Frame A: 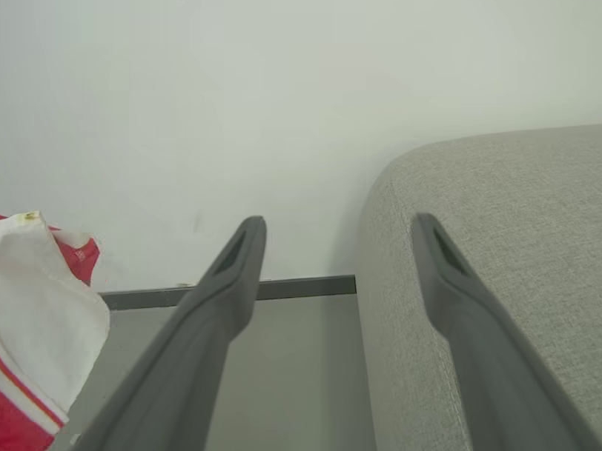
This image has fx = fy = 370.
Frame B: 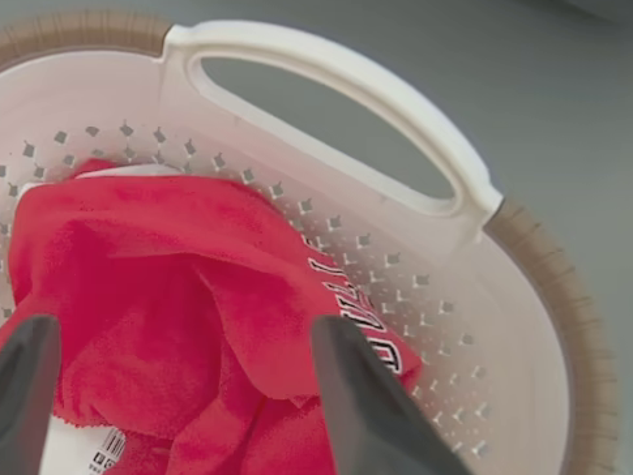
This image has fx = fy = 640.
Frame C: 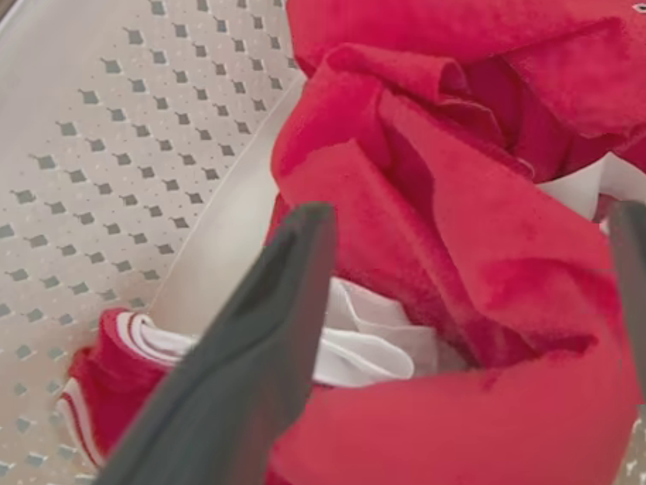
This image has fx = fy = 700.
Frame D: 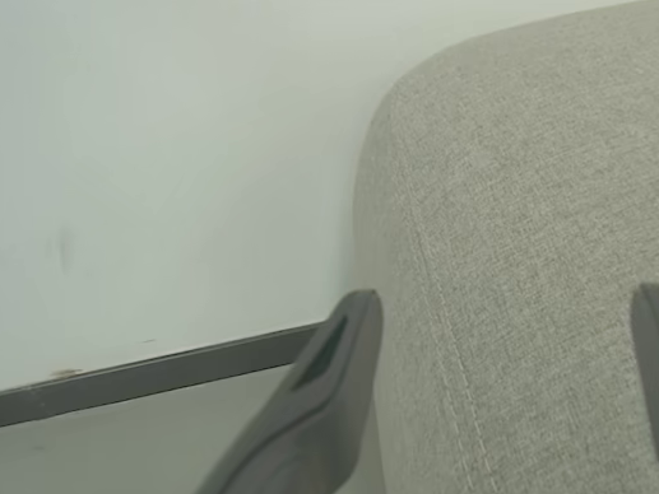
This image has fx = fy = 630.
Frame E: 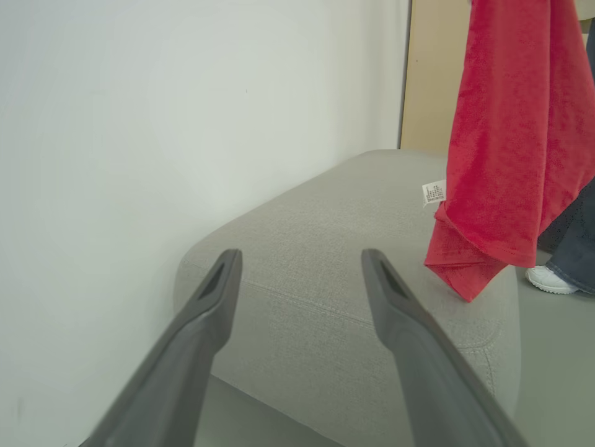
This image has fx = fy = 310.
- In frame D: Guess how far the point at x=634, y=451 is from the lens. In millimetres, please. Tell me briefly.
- About 145 mm.
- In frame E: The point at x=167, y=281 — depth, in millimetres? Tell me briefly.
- Roughly 628 mm from the viewpoint.
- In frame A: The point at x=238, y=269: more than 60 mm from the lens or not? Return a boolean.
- True
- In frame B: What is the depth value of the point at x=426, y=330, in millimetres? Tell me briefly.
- Maybe 226 mm.
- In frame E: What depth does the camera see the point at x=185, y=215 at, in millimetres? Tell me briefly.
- The depth is 632 mm.
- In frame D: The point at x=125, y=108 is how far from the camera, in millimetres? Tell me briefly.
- Its depth is about 495 mm.
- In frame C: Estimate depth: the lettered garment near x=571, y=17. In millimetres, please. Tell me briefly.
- Looks like 189 mm.
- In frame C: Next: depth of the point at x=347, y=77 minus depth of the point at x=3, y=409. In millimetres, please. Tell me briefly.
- Looks like -53 mm.
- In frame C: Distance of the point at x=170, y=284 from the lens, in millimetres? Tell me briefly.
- Roughly 336 mm.
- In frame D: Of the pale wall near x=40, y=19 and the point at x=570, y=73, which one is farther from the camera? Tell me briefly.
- The more distant is the pale wall near x=40, y=19.
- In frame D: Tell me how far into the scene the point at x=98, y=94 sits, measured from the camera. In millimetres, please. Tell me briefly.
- 488 mm or so.
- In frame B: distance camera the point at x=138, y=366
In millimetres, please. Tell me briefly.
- Somewhere near 226 mm.
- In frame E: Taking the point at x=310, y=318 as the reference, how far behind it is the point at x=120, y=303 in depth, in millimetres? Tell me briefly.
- Depth difference is 141 mm.
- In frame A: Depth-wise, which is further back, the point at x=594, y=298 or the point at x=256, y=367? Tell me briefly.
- I think the point at x=256, y=367.
